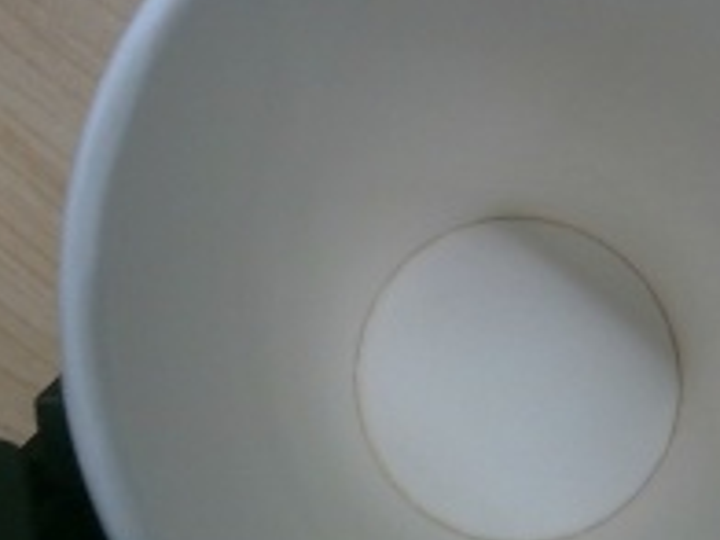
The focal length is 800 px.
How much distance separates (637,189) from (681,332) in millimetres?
25

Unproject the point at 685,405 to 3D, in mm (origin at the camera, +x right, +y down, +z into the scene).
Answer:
(49, 21, 115)

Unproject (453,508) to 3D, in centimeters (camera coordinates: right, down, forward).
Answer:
(1.4, 3.5, 11.9)

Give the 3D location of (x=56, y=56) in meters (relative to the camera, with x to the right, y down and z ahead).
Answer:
(-0.061, -0.044, 0.175)

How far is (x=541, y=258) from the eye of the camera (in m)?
0.130

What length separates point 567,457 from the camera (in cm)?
11.9

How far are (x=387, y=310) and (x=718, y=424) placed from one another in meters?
0.053

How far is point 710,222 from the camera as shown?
3.91 inches

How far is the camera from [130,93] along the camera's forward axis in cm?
6.4

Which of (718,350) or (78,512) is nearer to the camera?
(78,512)

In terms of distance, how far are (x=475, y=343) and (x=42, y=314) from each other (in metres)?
0.084

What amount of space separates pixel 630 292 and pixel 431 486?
0.044 m

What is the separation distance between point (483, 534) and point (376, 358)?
31mm

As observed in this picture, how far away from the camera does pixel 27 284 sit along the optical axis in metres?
0.162

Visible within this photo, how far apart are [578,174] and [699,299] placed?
26 millimetres

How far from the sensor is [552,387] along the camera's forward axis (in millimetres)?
123

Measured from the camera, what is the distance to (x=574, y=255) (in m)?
0.130

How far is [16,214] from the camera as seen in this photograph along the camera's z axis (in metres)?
0.166

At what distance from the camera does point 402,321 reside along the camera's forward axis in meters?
0.128
